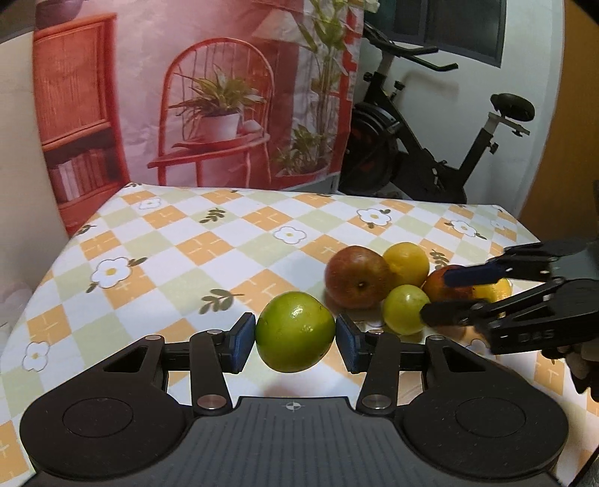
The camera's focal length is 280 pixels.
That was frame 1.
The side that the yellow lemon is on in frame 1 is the right.
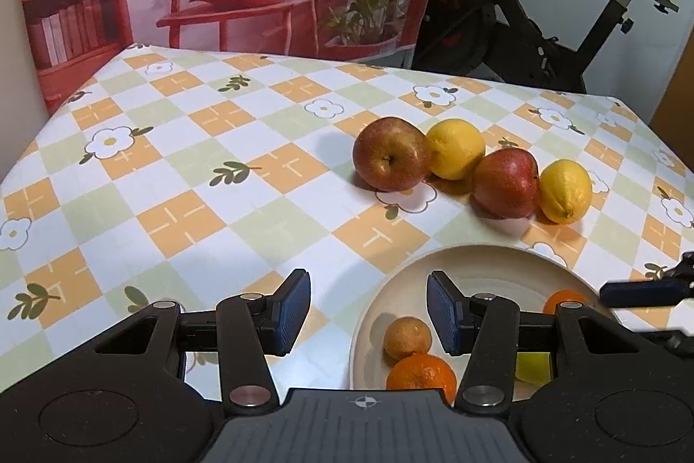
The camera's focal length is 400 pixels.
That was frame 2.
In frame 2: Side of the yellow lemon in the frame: right.
